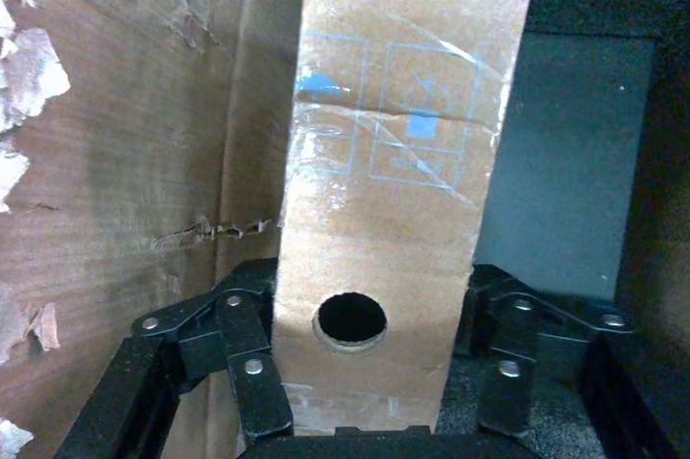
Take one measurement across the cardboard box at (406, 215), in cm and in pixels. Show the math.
True size ~ 5.2 cm
Endpoints: (285, 203), (478, 223)
Size in the image = sqrt((478 - 285)**2 + (223 - 203)**2) = 194 px
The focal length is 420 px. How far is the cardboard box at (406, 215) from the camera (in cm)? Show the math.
Distance = focal length * true size / size in the image = 420 * 5.2 / 194 = 11.3 cm
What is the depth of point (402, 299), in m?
0.119
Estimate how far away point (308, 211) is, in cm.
11.5
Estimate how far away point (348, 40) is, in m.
0.103
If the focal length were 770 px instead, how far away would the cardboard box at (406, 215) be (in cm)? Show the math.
Distance = focal length * true size / size in the image = 770 * 5.2 / 194 = 20.6 cm
